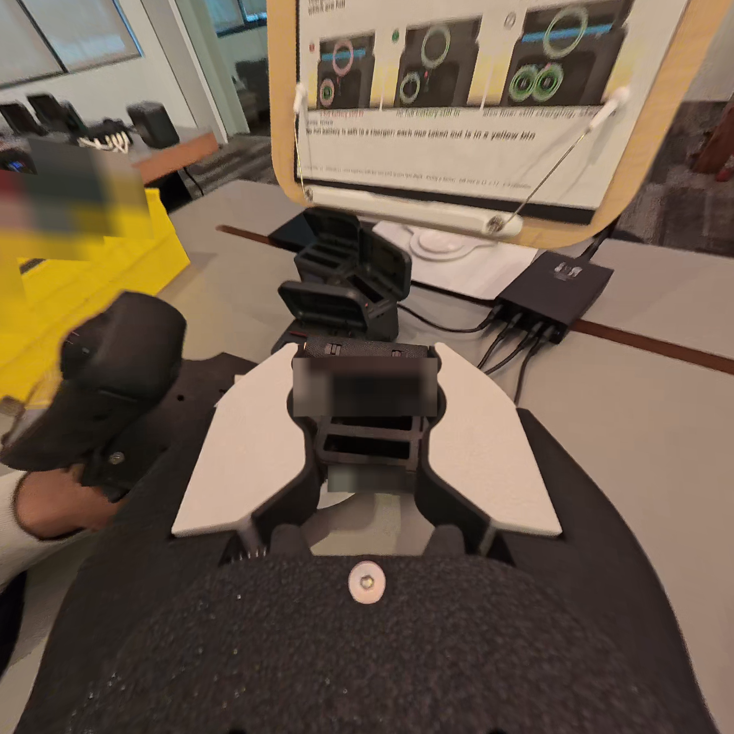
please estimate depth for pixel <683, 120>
2.23 meters
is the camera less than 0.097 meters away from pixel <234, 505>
yes
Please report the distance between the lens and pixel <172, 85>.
3.21 meters
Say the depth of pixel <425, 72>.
0.24 meters
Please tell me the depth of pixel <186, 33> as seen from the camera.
2.91 meters
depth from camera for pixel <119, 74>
2.87 meters
